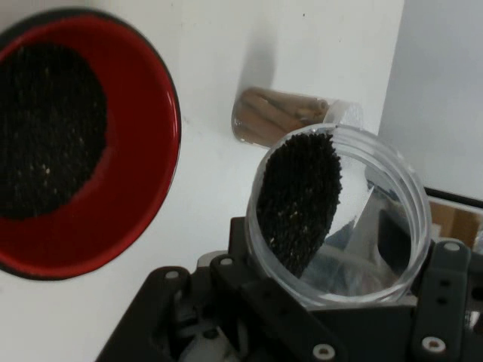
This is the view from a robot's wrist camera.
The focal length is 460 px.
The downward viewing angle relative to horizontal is 32 deg.
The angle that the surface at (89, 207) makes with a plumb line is 26 deg.
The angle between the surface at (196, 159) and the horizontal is 0 deg.
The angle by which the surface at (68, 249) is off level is 68 deg.
